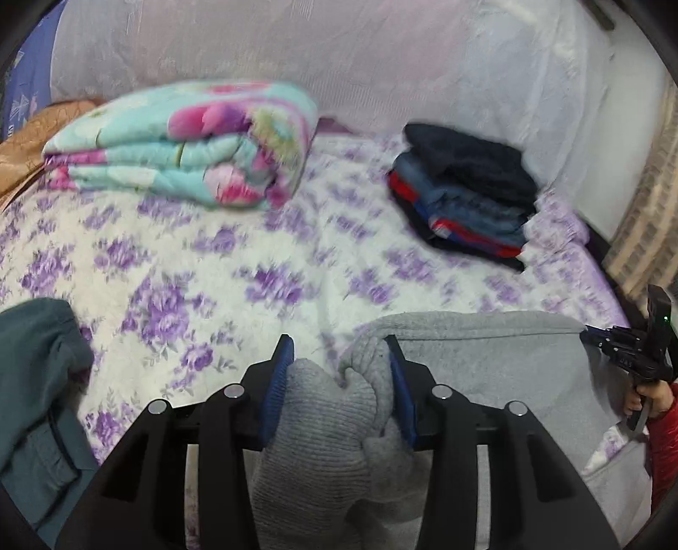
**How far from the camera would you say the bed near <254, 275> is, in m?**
I'd estimate 0.199 m.

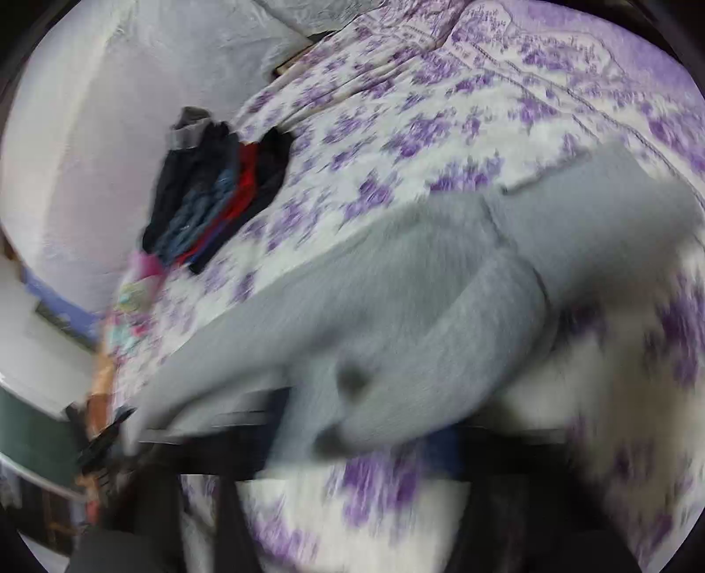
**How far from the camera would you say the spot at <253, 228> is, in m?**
I'd estimate 0.324 m.

